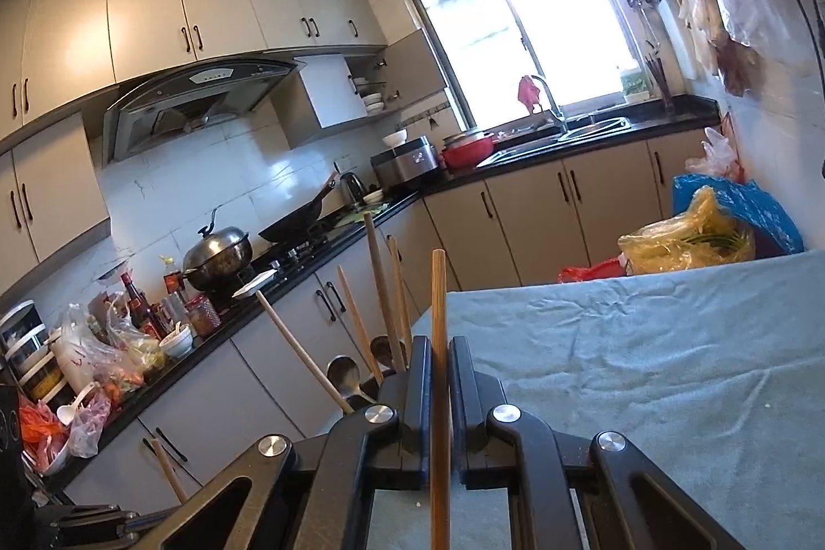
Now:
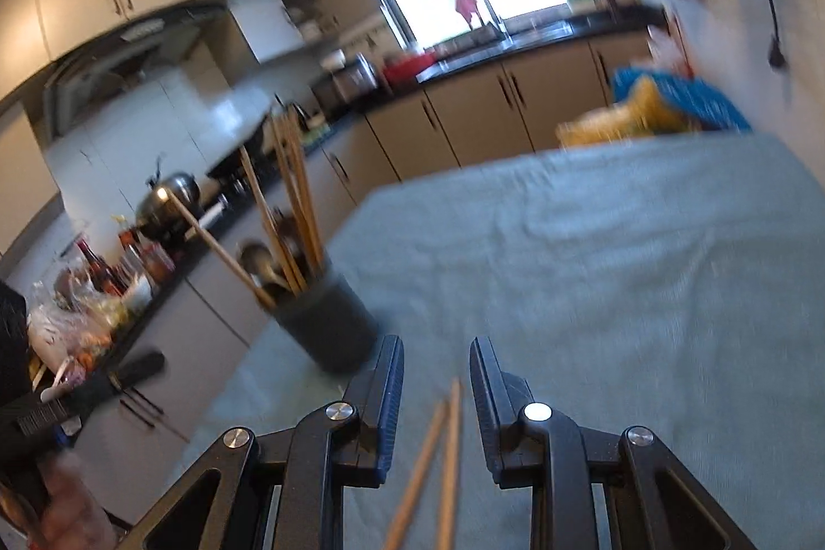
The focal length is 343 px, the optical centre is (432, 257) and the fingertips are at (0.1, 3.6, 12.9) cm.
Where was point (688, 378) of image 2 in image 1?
[737, 504]
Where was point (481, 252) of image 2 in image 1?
[560, 380]
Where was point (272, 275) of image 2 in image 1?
[359, 391]
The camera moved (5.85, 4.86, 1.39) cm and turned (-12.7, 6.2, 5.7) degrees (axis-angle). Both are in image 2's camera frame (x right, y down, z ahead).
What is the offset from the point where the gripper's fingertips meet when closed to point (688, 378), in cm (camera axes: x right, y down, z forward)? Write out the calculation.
Match in image 1: (737, 504)
Lens distortion: too large to triangulate
Depth ~ 16.4 cm
Right of the camera ~ 16.4 cm
Down from the camera ~ 7.8 cm
From the fingertips = (right, down, depth) - fingertips = (16.4, 7.8, 16.4) - (0.1, 3.6, 12.9) = (16.3, 4.2, 3.5) cm
Between the fingers? no
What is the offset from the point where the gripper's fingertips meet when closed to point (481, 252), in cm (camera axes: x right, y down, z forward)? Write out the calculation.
Match in image 1: (560, 380)
Lens distortion: too large to triangulate
Depth ~ 35.9 cm
Right of the camera = (x - centre x) * depth / focal length = (481 - 432) * 35.9 / 343 = 5.1 cm
Down from the camera = (y - centre y) * depth / focal length = (252 - 257) * 35.9 / 343 = -0.5 cm
From the fingertips = (right, down, depth) - fingertips = (5.1, -0.5, 35.9) - (0.1, 3.6, 12.9) = (5.0, -4.1, 23.0) cm
Between the fingers? no
